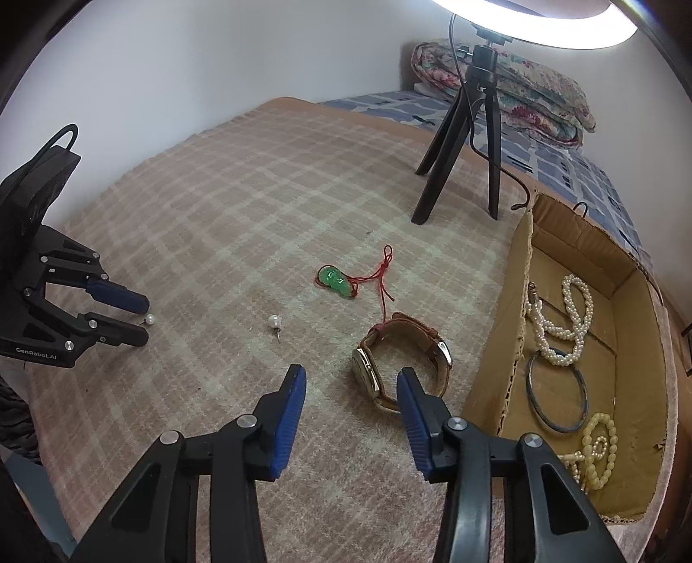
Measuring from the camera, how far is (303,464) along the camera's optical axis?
4.99 inches

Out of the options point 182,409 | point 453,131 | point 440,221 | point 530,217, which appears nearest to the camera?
point 182,409

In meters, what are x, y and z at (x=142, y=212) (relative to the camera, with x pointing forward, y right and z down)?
(0.257, -0.268, -0.116)

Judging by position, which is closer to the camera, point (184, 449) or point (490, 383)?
point (184, 449)

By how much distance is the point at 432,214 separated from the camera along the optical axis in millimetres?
261

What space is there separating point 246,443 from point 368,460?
89mm

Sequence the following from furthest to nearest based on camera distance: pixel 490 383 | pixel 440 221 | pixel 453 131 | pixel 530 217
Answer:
pixel 440 221 > pixel 453 131 > pixel 530 217 > pixel 490 383

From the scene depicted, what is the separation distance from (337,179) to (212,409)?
26.8 cm

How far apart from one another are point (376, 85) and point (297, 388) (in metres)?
1.06

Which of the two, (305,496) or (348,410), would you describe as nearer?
(305,496)

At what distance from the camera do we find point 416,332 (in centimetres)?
16.0

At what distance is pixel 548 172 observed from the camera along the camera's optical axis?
46.6cm

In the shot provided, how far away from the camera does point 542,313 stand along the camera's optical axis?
0.18m

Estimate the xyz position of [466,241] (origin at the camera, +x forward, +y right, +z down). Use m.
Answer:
(0.237, 0.115, -0.058)

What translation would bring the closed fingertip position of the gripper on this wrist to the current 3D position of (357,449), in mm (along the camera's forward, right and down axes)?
(4, 4, 46)

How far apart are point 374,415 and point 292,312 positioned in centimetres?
8.9

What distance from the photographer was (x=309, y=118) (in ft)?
1.41

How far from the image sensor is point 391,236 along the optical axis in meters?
0.23

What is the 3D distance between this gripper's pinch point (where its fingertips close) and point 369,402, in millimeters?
33

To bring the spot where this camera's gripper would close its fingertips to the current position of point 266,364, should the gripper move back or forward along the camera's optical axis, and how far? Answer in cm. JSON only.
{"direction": "forward", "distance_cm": 3.1}

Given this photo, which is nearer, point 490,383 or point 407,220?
point 490,383

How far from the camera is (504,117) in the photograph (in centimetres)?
69.2

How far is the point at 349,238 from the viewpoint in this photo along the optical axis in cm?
22.8

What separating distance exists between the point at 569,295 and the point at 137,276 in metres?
0.41

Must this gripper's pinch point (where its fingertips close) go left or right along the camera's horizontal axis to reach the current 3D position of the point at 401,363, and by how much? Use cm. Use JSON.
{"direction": "right", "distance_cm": 3.3}

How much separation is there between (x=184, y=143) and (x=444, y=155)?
474 mm

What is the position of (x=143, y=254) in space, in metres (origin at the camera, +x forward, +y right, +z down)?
(0.215, -0.213, -0.049)
